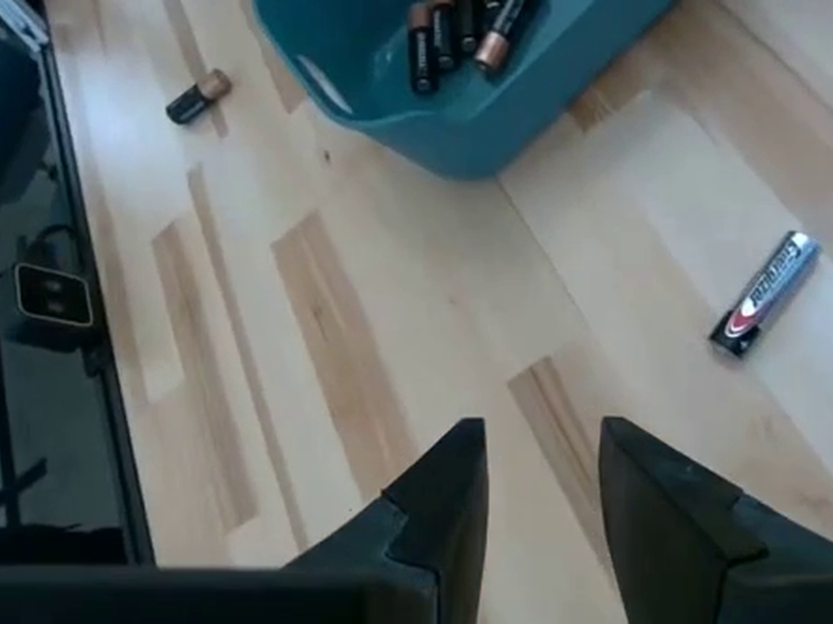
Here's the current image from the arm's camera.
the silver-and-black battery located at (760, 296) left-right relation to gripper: Right.
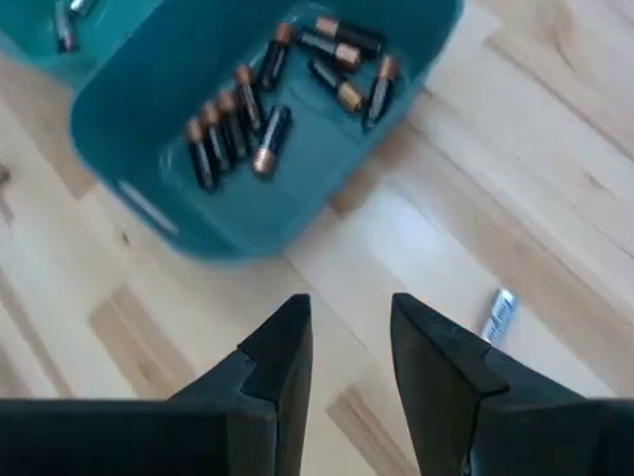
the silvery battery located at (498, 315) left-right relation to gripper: Right.
